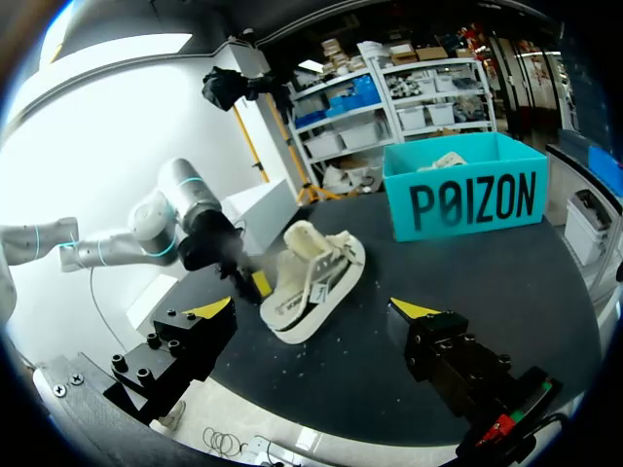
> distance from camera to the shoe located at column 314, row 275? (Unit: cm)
32.8cm
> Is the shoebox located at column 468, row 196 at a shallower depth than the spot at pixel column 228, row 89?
yes
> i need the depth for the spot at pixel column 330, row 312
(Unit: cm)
34.6cm
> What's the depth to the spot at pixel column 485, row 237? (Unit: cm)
32.1cm
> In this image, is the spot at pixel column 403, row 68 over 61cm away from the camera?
yes
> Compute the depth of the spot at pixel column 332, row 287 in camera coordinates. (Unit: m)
0.351m
